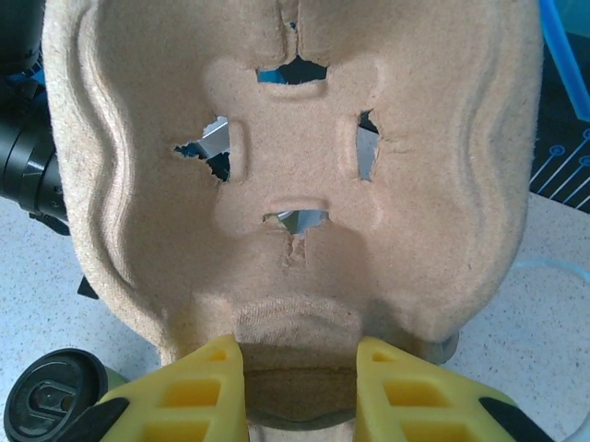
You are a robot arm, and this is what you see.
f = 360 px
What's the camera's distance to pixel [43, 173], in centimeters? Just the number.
16.0
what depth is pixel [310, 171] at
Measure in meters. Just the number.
0.119
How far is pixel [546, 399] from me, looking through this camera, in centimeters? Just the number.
40.7
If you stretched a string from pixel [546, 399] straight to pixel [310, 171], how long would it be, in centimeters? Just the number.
45.6
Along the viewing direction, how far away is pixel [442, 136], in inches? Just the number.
3.3
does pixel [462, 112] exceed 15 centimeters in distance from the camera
No
